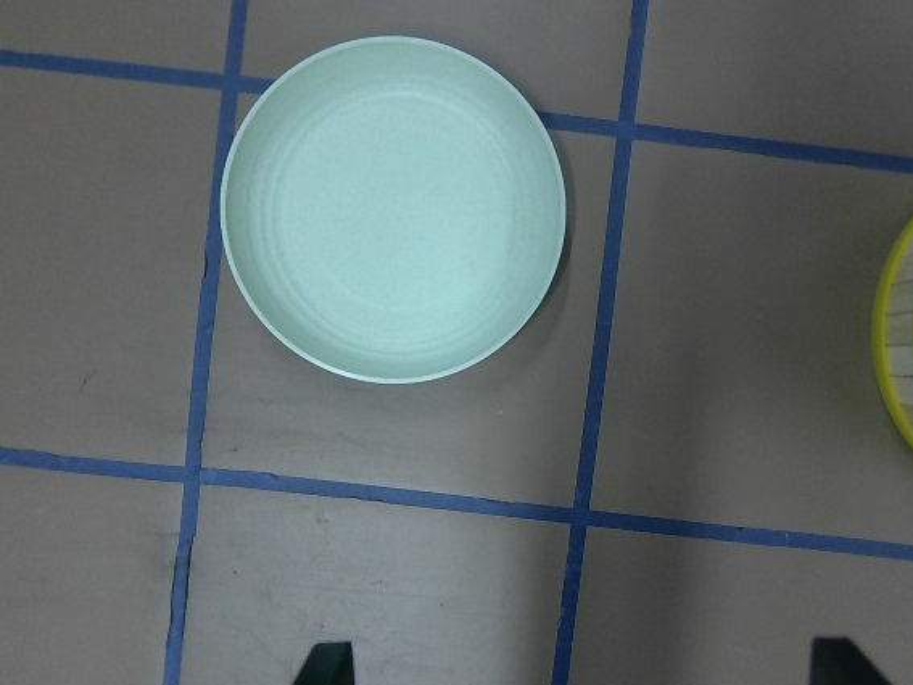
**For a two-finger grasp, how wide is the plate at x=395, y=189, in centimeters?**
19.7 cm

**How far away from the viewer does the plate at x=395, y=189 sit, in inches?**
17.8 in

